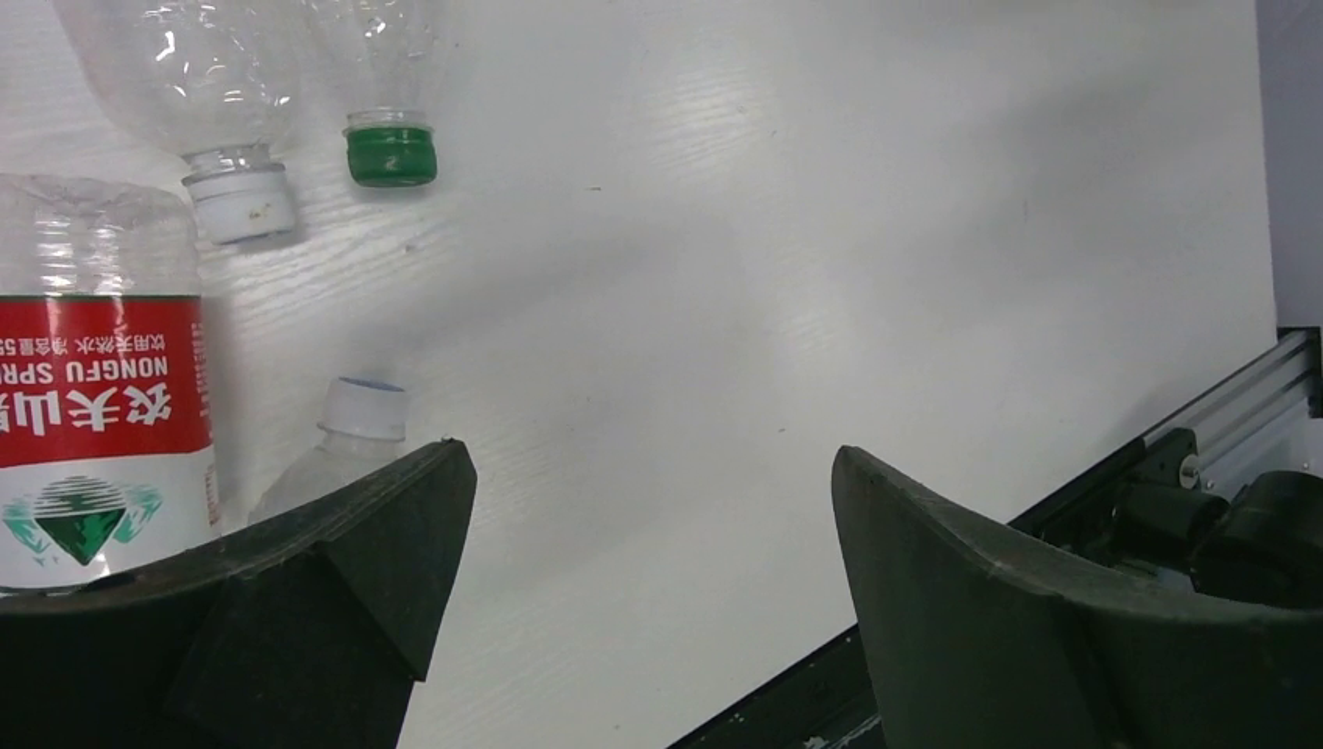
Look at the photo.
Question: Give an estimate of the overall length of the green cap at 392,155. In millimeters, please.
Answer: 31 mm.

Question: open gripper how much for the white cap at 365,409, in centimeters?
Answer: 2.0 cm.

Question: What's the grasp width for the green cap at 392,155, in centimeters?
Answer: 2.1 cm.

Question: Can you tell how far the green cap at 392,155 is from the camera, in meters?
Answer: 0.250 m.

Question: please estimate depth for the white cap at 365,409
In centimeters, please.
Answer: 25.2 cm.

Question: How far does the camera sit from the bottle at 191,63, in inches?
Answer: 8.5 in.

